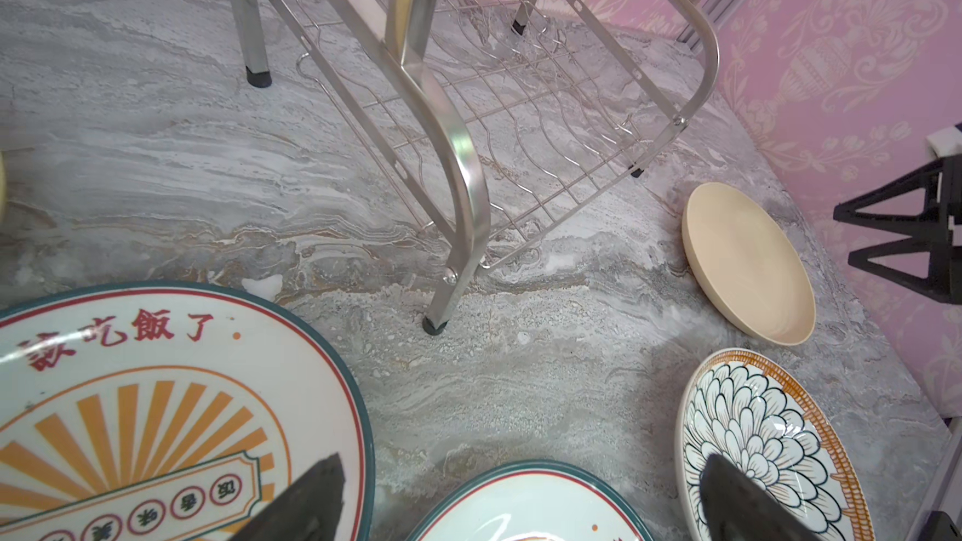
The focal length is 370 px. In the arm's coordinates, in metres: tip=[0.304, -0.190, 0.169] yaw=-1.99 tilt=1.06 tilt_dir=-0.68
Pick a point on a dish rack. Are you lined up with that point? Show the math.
Dish rack: pixel (491, 116)
Going straight down, the gripper lands at: (406, 491)
Gap right in the image ≈ 0.039 m
Gap up in the image ≈ 0.320 m
Image right, in the arm's axes = (cos(yaw), sin(yaw)) = (cos(-1.99), sin(-1.99)) = (-0.407, -0.913)
Image up, in the arm's axes = (-sin(yaw), cos(yaw)) = (0.913, -0.407)
Move = gap right * image right + gap up * image up = 0.039 * (-0.407, -0.913) + 0.320 * (0.913, -0.407) = (0.276, -0.166) m
Target = tip + move = (0.304, -0.190) + (0.276, -0.166) = (0.580, -0.356) m
Distance to move = sqrt(0.276^2 + (-0.166)^2) = 0.322 m
Lined up (within 0.02 m)? 0.322 >= 0.02, so no
